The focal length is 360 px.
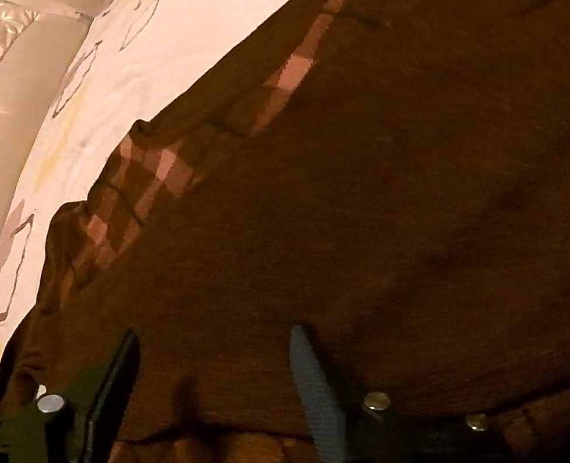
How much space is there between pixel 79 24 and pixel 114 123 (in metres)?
1.239

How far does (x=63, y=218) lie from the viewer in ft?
0.909

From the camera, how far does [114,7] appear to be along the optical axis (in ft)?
3.060

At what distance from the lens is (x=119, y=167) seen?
0.856ft

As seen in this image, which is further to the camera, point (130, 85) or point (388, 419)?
point (130, 85)

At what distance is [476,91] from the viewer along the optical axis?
0.334 ft

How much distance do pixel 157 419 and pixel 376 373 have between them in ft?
0.326

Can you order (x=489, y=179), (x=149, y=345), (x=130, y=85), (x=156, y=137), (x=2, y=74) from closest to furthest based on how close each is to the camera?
(x=489, y=179)
(x=149, y=345)
(x=156, y=137)
(x=130, y=85)
(x=2, y=74)

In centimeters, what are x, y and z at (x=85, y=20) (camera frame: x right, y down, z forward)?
(-78.9, -92.0, 114.7)

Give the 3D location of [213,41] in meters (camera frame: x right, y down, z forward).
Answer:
(-0.051, -0.154, 0.257)

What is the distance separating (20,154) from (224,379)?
1.095 meters

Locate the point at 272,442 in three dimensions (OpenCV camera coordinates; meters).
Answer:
(-0.001, 0.069, 0.104)

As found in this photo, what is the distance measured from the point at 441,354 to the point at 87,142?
48.2cm

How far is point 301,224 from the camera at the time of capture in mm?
129

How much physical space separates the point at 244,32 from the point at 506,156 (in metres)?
0.202

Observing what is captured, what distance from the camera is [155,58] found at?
13.64 inches

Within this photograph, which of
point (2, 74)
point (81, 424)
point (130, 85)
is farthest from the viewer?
point (2, 74)

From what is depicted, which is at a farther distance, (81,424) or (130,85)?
(130,85)

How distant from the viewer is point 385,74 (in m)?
0.127

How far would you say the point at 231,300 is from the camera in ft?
0.444

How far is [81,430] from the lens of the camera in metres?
0.058

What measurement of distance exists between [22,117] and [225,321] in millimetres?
1173

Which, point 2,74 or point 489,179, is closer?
point 489,179
